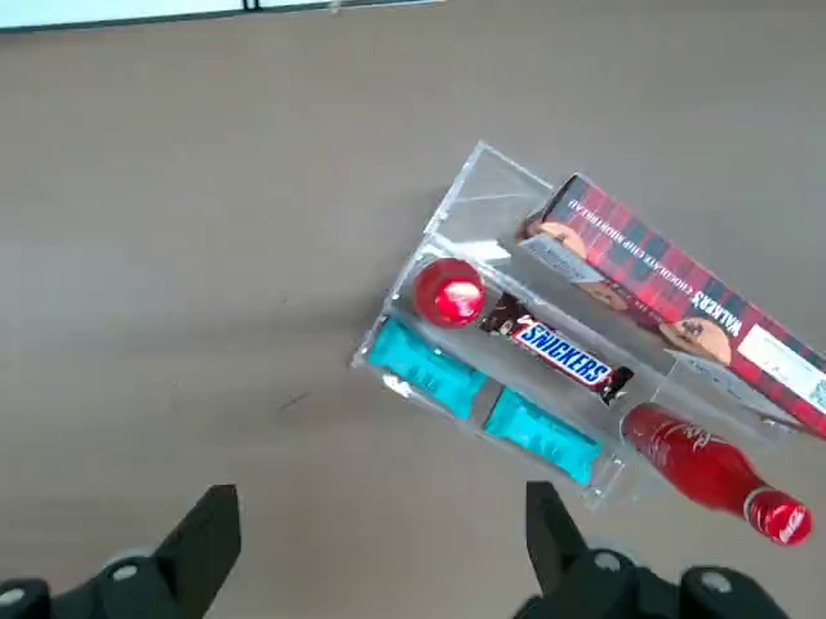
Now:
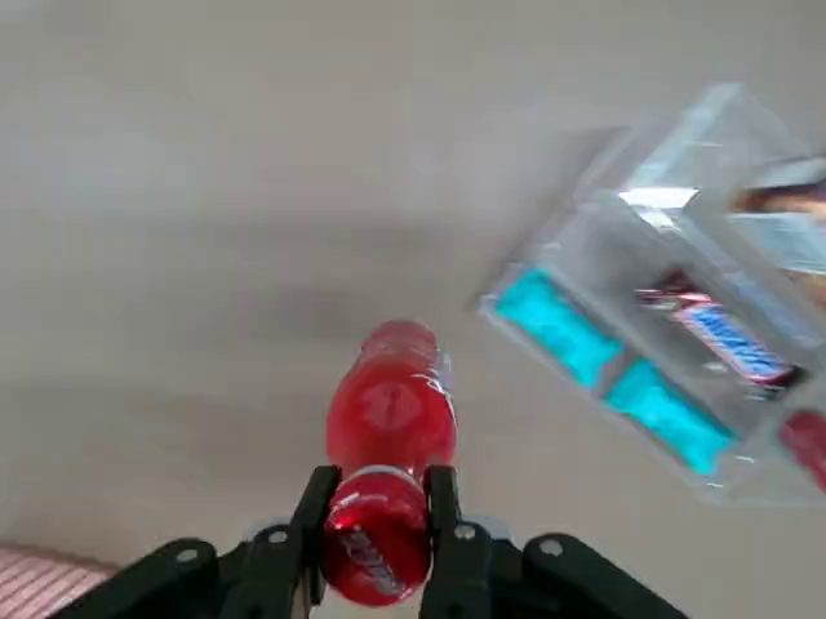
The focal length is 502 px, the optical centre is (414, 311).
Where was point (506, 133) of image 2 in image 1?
[346, 205]
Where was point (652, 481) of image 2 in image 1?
hidden
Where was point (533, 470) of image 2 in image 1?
[430, 509]
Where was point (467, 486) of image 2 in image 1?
[372, 538]
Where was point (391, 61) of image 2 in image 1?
[236, 158]
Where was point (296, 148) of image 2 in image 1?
[161, 244]
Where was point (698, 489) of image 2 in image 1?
[583, 497]
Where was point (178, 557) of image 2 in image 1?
on the gripper
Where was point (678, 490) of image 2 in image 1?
hidden
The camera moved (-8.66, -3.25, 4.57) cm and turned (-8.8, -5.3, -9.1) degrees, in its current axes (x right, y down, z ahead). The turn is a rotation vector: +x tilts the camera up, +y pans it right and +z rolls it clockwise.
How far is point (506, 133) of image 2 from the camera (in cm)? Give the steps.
Same point in image 1: (346, 205)
Lens distortion: small
Corrected for the turn = (346, 205) rotated by (8.8, 5.3, 9.1) degrees = (415, 116)
Shift in x = 415 − 506 = -91 px
Pixels from centre = 415 − 414 = 1 px
Depth = (focal length × move right − pixels from centre × move ahead) ÷ shift = (502 × (-8.66) − 1 × 4.57) ÷ (-91) = (-4347.32 − 4.57) ÷ (-91) = -4351.89 ÷ (-91) = 47.8 cm
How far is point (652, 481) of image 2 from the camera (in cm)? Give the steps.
Same point in image 1: hidden, so can't triangulate
Depth by eye ≈ 52.6 cm
